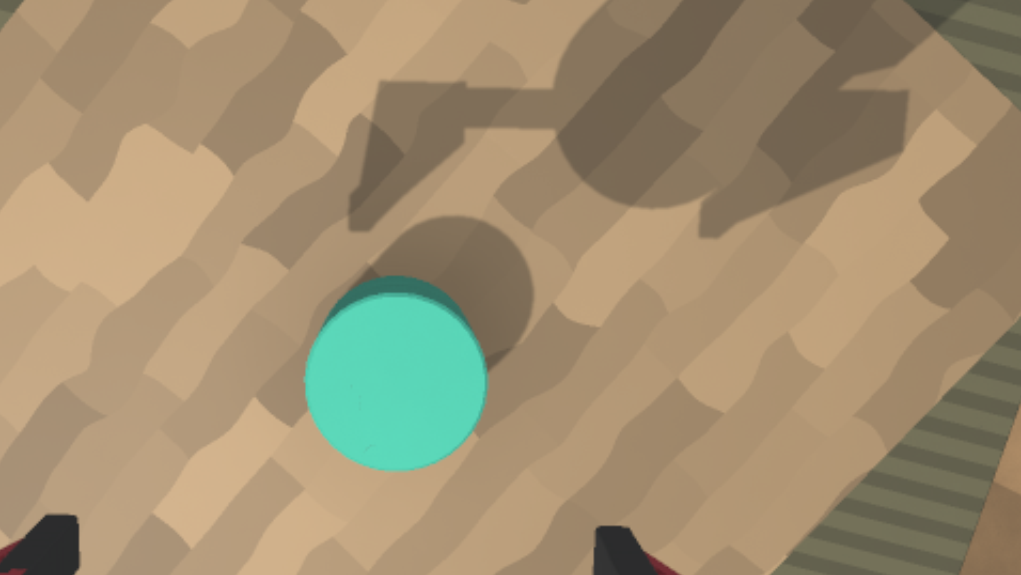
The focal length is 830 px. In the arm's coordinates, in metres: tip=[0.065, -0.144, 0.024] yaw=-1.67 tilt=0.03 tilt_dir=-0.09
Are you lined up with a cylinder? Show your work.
Cylinder: pixel (396, 375)
Going straight down, the gripper lands at: (355, 426)
Gap right in the picture ≈ 0.012 m
Gap up in the picture ≈ 0.015 m
Picture right, in the arm's axes = (cos(yaw), sin(yaw)) = (cos(-1.67), sin(-1.67)) = (-0.099, -0.995)
Picture up, in the arm's axes = (-sin(yaw), cos(yaw)) = (0.995, -0.099)
Move = gap right * picture right + gap up * picture up = 0.012 * (-0.099, -0.995) + 0.015 * (0.995, -0.099) = (0.014, -0.013) m
New position = tip + move = (0.065, -0.144) + (0.014, -0.013) = (0.079, -0.157) m
Distance to move = sqrt(0.014^2 + (-0.013)^2) = 0.019 m
Lined up (within 0.02 m)? 0.019 < 0.02, so yes
